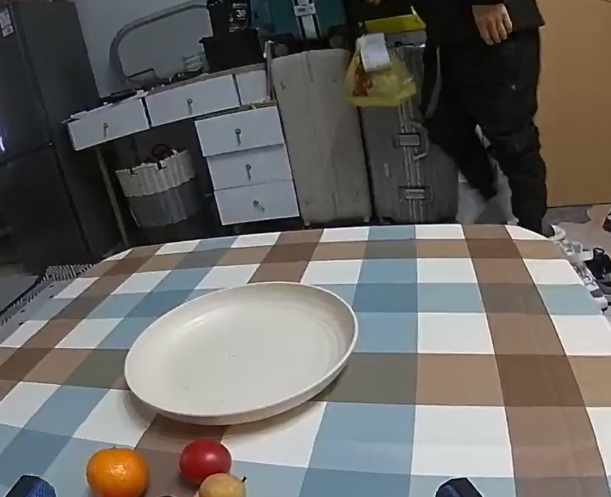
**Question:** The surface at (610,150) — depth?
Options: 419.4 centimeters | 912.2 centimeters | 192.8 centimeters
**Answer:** 192.8 centimeters

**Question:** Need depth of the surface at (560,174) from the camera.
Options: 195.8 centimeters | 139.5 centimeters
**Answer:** 195.8 centimeters

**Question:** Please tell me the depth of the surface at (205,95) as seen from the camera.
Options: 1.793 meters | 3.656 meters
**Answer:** 1.793 meters

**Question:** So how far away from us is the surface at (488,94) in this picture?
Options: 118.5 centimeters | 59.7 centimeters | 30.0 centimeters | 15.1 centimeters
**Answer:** 118.5 centimeters

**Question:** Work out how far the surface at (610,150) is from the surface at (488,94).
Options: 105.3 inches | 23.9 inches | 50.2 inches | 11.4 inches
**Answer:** 50.2 inches

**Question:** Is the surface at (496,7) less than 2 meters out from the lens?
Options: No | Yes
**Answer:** Yes

